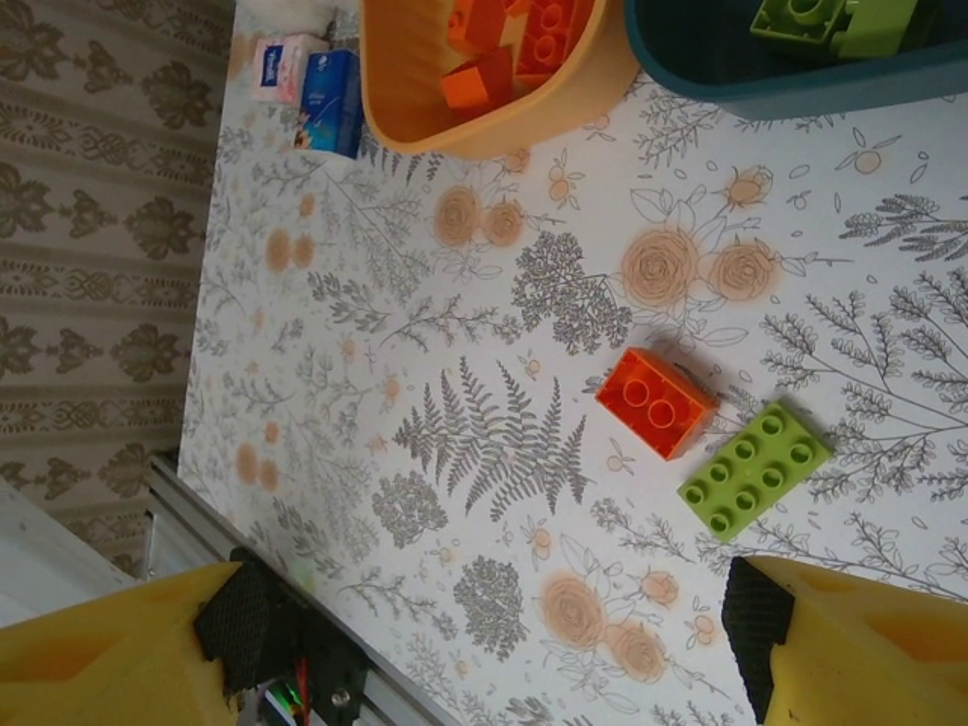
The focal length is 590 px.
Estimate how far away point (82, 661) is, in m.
0.069
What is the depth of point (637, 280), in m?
0.306
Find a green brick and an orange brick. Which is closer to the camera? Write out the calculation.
Green brick: at (775, 452), depth ≈ 25.4 cm
Orange brick: at (475, 23), depth ≈ 34.4 cm
Depths: 25.4 < 34.4
Answer: green brick
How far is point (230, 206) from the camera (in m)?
0.583
